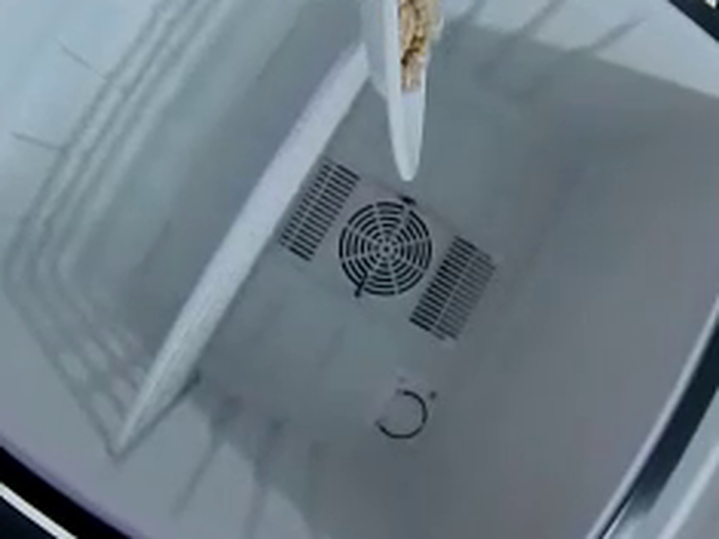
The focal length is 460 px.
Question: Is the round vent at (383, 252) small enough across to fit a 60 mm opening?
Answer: No

